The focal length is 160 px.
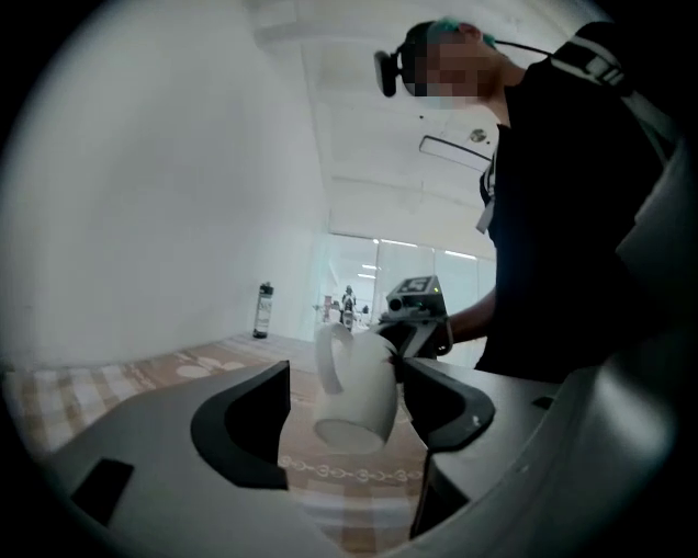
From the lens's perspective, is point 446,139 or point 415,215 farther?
point 415,215

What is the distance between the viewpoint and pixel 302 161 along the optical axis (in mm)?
1147

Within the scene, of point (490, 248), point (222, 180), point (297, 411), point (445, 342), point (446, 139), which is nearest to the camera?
point (445, 342)

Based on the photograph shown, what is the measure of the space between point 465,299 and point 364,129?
3577 millimetres

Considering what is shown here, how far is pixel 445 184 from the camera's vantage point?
2.409 metres

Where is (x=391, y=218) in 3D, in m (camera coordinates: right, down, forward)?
(0.759, -1.086, 2.815)

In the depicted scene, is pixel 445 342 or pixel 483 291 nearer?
pixel 445 342

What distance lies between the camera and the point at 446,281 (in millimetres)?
3070

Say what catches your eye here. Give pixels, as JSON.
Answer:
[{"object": "cup", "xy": [356, 394]}]

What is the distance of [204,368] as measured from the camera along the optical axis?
30.1 centimetres

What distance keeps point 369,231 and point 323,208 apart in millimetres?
979

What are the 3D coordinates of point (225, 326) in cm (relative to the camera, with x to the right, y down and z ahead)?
(-49.3, 19.0, 55.8)

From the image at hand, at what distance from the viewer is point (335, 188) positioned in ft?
8.720

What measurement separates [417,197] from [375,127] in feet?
5.043

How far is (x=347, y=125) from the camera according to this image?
1.641 m

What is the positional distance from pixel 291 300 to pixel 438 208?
10.111 feet

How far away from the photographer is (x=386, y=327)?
22.1cm

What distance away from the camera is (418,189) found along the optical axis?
267.9 cm
